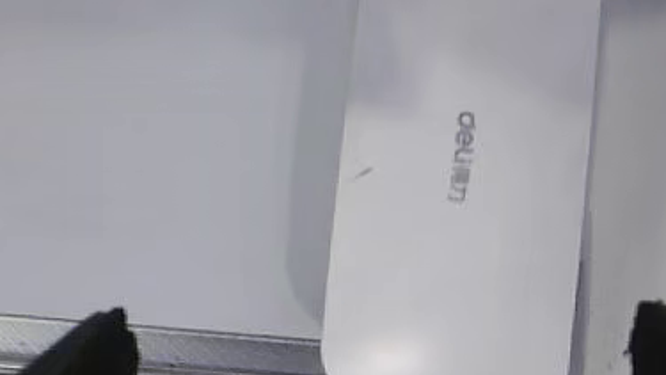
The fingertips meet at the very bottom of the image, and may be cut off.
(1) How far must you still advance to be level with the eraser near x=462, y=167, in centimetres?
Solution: About 9.7 cm
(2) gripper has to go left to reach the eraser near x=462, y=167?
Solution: No
